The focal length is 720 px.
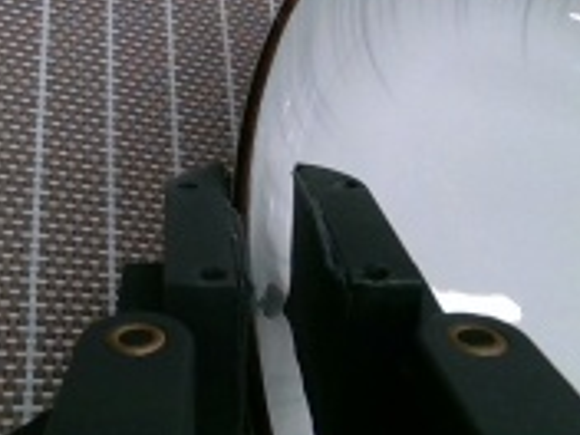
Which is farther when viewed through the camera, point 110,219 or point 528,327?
point 528,327

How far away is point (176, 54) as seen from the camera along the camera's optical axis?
0.469 ft

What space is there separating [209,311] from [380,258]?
0.062 ft

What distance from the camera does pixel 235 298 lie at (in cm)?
7.4

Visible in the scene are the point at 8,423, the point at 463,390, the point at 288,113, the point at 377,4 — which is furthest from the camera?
the point at 377,4

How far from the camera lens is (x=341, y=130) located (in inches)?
5.36

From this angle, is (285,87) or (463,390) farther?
(285,87)

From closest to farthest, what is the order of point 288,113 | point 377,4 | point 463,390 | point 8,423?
point 463,390, point 8,423, point 288,113, point 377,4

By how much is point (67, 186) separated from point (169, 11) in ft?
0.159

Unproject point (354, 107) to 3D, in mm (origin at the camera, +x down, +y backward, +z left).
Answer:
(-22, -142, -12)

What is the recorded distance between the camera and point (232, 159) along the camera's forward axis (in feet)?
0.457

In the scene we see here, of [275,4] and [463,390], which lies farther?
[275,4]

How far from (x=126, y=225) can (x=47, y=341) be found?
25 millimetres

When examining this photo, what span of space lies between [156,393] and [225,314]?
0.014m

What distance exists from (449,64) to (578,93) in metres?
0.042

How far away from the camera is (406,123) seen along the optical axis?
0.154 m

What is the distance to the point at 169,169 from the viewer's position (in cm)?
13.1

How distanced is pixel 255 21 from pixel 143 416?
116 millimetres

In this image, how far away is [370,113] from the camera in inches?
5.72

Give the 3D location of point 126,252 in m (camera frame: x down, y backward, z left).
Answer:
(0.006, -0.120, 0.028)

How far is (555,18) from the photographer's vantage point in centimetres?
18.4

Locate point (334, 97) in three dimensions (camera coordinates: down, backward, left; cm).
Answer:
(-2.3, -13.6, -0.8)

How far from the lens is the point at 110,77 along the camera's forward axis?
0.133 m
